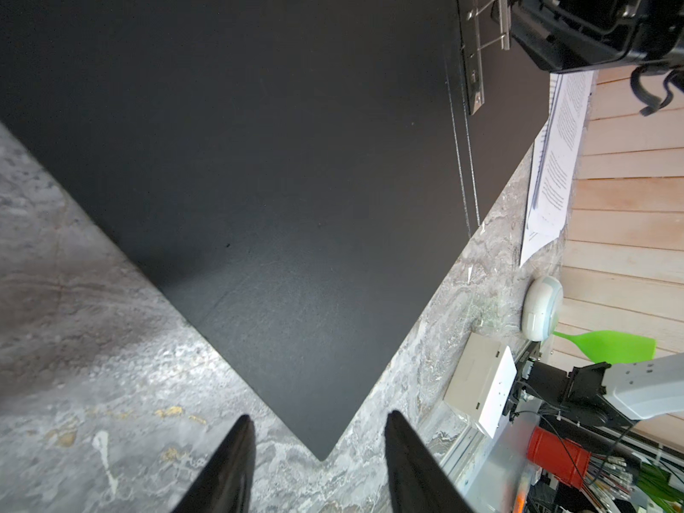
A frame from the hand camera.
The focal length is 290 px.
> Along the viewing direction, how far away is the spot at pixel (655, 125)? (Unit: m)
approximately 0.643 meters
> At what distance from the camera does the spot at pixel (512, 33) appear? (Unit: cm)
approximately 24.6 centimeters
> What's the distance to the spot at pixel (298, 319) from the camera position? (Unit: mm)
approximately 158 millimeters
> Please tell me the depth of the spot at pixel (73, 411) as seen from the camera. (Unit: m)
approximately 0.091 meters
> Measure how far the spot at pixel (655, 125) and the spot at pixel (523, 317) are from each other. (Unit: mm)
approximately 486 millimeters
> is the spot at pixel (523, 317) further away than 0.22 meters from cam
yep
